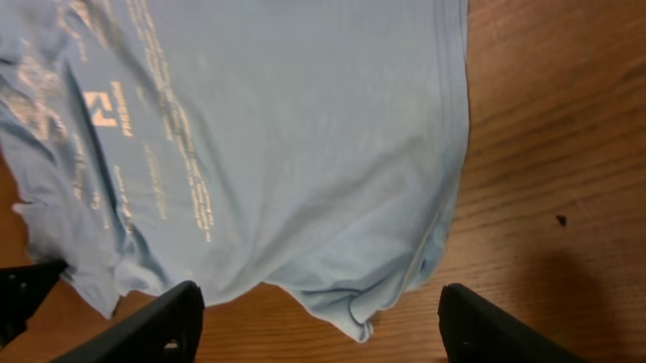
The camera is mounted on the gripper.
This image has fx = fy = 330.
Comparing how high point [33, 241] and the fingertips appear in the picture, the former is higher.
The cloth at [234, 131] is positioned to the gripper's left.
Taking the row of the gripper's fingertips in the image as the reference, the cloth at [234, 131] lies above it.
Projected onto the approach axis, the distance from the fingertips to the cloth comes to 0.205 meters.
